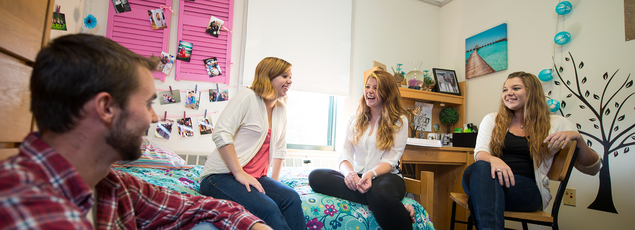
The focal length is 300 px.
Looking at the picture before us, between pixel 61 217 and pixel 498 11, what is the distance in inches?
128

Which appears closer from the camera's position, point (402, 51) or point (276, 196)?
point (276, 196)

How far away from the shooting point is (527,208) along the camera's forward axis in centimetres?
147

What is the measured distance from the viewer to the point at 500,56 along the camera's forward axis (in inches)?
103

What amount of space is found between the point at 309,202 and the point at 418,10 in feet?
8.99

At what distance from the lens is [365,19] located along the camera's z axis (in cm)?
305

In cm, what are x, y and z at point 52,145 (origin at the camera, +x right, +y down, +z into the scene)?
(-44, 5, 49)

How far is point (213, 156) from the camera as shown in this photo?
1357 mm

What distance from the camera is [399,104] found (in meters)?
1.82

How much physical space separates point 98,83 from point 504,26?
3.02 metres

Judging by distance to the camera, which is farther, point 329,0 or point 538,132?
point 329,0

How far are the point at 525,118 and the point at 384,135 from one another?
0.81 meters

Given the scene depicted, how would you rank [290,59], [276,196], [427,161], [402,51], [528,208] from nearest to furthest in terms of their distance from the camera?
[276,196], [528,208], [427,161], [290,59], [402,51]

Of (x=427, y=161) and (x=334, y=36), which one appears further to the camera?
(x=334, y=36)

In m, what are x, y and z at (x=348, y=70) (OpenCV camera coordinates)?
(0.30, -0.43, 2.88)

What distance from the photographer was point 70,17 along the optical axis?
211cm

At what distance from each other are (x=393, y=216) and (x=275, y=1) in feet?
7.03

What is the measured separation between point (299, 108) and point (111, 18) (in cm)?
171

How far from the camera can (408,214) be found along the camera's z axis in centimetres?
130

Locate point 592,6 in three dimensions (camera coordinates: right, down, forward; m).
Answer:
(1.89, -0.75, 2.03)

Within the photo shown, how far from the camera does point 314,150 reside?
283 centimetres

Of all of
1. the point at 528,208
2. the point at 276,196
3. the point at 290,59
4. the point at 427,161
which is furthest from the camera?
the point at 290,59

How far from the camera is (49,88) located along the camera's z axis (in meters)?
0.49
